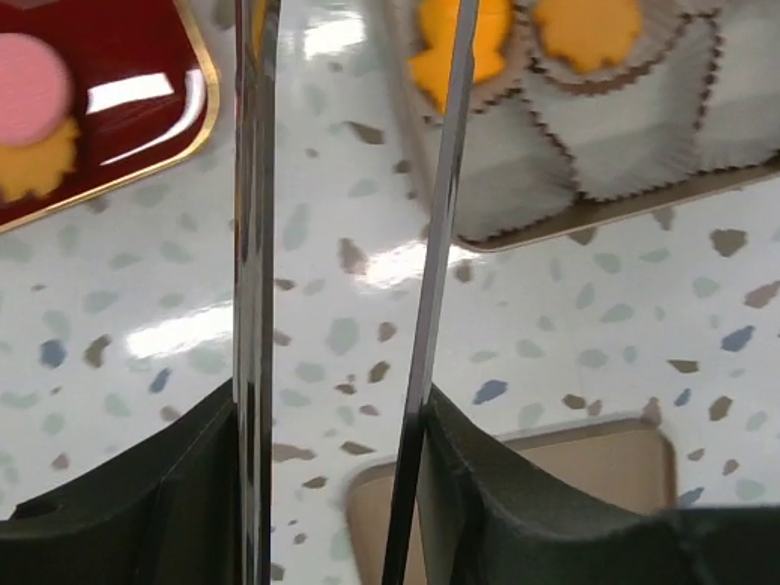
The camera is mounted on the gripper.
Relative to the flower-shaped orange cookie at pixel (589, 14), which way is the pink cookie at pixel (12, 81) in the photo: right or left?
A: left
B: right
A
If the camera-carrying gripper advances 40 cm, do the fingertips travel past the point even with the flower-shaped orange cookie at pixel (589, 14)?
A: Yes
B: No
A
